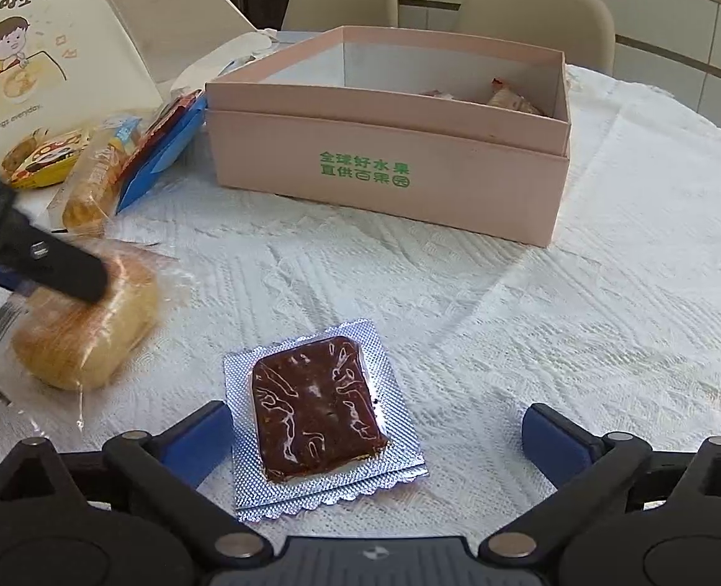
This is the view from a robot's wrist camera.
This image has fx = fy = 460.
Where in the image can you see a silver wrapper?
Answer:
column 317, row 408
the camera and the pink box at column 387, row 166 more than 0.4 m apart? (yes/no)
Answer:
No
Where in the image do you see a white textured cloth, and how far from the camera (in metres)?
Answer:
column 617, row 315, 0.183 m
